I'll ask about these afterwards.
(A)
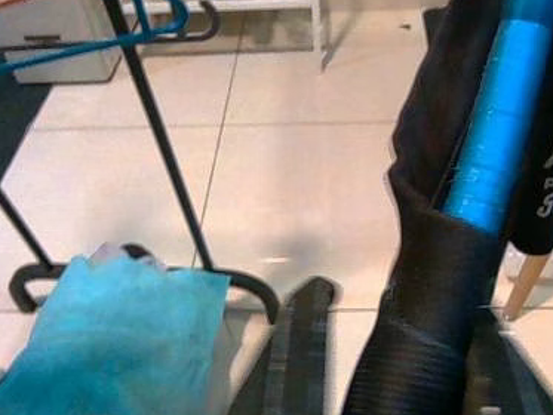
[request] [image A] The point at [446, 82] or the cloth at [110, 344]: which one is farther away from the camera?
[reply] Seen from the camera, of the point at [446, 82] and the cloth at [110, 344] the further one is the cloth at [110, 344].
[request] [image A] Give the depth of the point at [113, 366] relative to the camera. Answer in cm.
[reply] Looking through the camera, the point at [113, 366] is about 82.2 centimetres away.
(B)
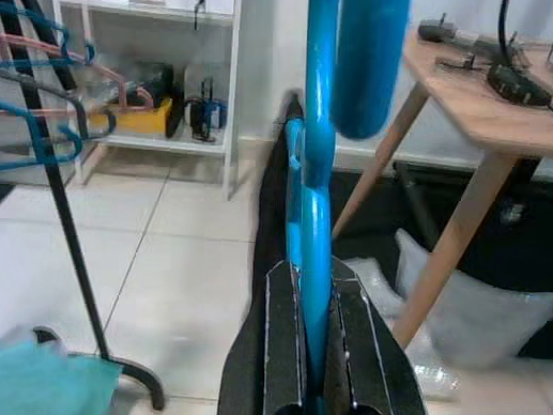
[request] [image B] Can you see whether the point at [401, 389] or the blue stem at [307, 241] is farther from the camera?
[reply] When the point at [401, 389] and the blue stem at [307, 241] are compared by camera distance, the farther is the blue stem at [307, 241].
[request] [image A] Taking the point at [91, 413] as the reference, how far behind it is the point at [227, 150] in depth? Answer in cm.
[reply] Relative to the point at [91, 413], the point at [227, 150] is further back by 57.3 centimetres.
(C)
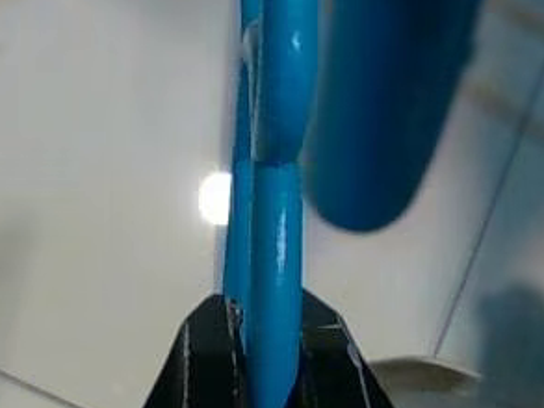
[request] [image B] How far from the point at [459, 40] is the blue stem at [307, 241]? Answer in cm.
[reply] The direct distance between the blue stem at [307, 241] and the point at [459, 40] works out to 92.9 centimetres.
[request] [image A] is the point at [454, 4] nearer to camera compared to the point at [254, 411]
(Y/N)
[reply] N.
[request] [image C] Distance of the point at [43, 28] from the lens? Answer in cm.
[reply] The depth of the point at [43, 28] is 64.3 centimetres.
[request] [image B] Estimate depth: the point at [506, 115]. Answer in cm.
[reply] The photo places the point at [506, 115] at a depth of 59.8 centimetres.
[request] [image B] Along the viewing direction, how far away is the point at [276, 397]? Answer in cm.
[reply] Seen from the camera, the point at [276, 397] lies at a depth of 6.5 centimetres.
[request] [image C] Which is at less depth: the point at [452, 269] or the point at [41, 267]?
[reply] Comparing the point at [452, 269] with the point at [41, 267], the nearer to the camera is the point at [41, 267].
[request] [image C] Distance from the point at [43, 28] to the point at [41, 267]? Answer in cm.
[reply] In the real scene, the point at [41, 267] and the point at [43, 28] are separated by 21.0 centimetres, point to point.
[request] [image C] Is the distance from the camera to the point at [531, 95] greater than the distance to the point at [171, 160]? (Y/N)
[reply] Y.
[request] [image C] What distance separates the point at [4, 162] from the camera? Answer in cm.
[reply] The z-distance from the camera to the point at [4, 162] is 62.1 centimetres.
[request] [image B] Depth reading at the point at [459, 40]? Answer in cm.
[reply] The distance from the camera to the point at [459, 40] is 87.1 centimetres.
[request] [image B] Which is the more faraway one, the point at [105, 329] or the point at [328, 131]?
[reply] From the camera's viewpoint, the farther of the point at [105, 329] and the point at [328, 131] is the point at [105, 329].
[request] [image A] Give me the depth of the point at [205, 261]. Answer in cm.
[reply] The point at [205, 261] lies at roughly 96.5 centimetres from the camera.
